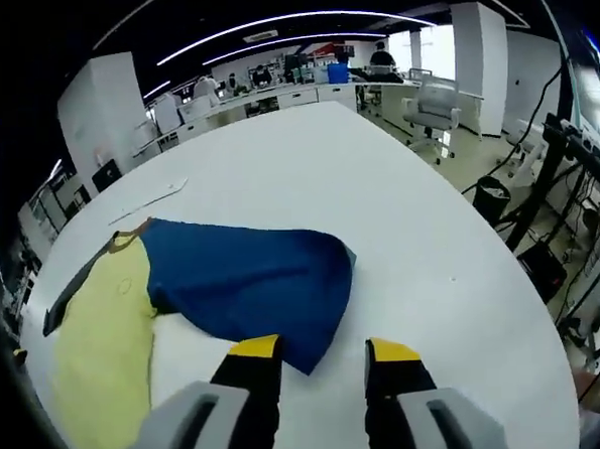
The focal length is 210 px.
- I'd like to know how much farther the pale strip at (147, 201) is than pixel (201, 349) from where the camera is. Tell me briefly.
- Approximately 26.9cm.
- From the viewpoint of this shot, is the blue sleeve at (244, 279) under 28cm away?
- yep
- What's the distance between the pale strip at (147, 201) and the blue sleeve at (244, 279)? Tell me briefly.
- roughly 40.2cm
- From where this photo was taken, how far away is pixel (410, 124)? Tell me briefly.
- 201.4cm or so.
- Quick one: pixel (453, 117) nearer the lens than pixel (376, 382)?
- nope
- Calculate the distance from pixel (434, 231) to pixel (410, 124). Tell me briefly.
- Around 244.3cm, point to point.
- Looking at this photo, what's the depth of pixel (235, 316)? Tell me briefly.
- Around 15.6cm.
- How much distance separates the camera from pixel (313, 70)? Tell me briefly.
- 216.4cm, roughly.
